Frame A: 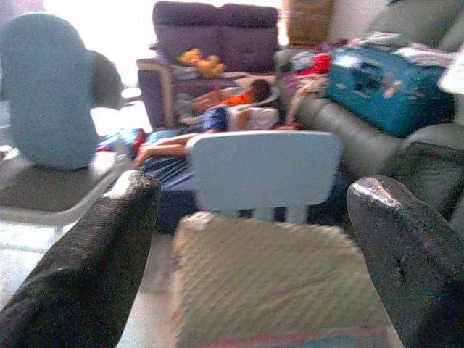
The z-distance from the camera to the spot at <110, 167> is 94.3cm.
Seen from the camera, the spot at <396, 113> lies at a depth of 109.9cm.
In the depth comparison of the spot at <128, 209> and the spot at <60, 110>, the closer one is the spot at <128, 209>.
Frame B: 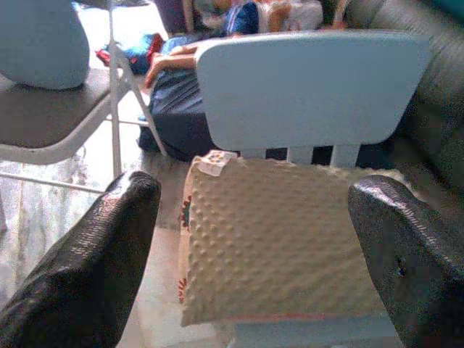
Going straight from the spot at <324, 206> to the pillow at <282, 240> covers 9.7cm.
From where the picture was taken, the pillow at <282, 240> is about 46.0cm away.
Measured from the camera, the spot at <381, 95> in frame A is 117.7cm away.
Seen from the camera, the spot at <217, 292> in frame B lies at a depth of 42.4cm.
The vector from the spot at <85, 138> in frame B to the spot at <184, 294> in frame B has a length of 43.7cm.
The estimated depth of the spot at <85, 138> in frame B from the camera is 66.8cm.
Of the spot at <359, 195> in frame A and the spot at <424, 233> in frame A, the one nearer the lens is the spot at <424, 233> in frame A.
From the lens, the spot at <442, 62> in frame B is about 87.0cm away.
